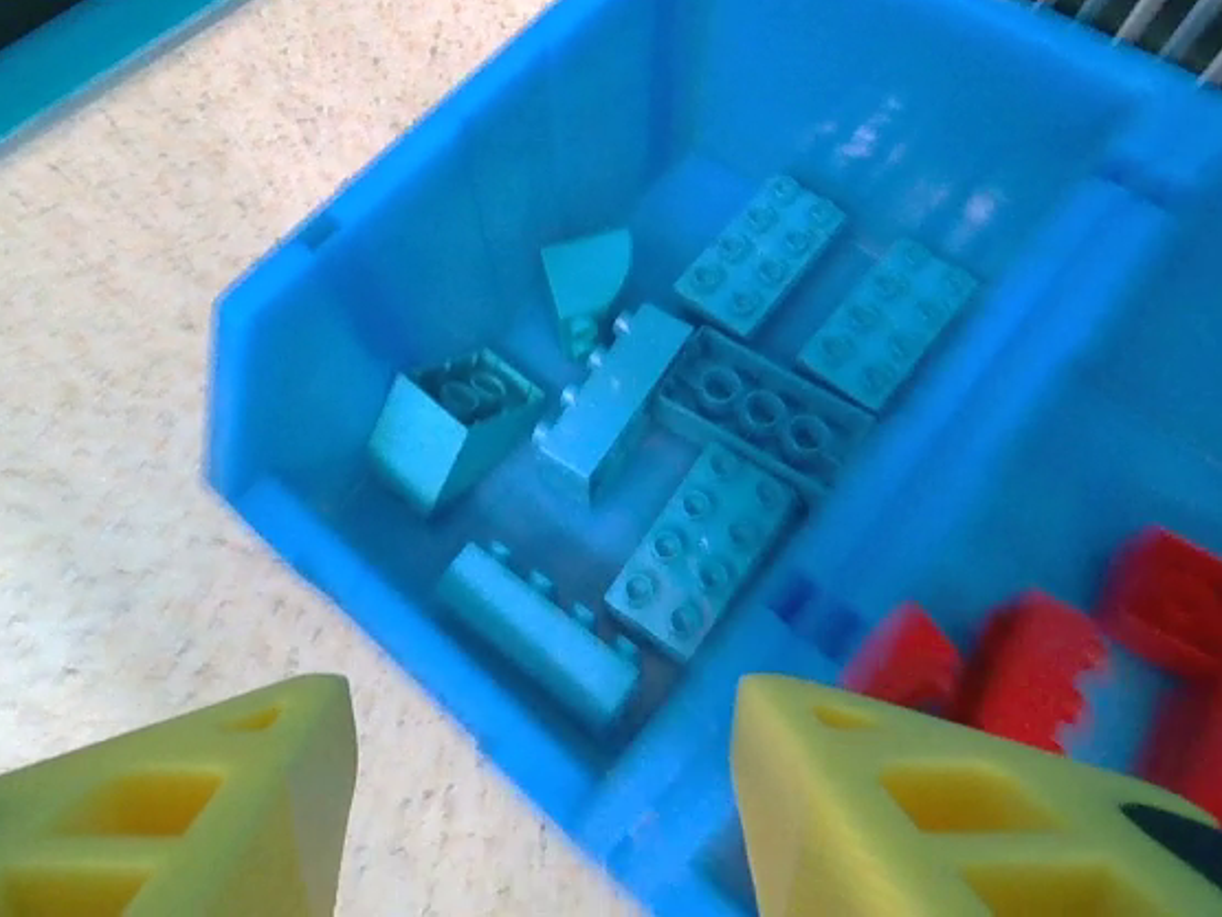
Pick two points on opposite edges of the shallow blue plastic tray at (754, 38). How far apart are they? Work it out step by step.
Physical span: about 24.5 cm
Opposite edges: (426, 684), (1143, 58)
Span in the image = sqrt((1143 - 426)^2 + (684 - 58)^2) = 952 px
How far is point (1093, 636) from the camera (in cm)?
23.5
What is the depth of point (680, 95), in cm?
31.7
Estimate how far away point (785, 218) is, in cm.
31.3
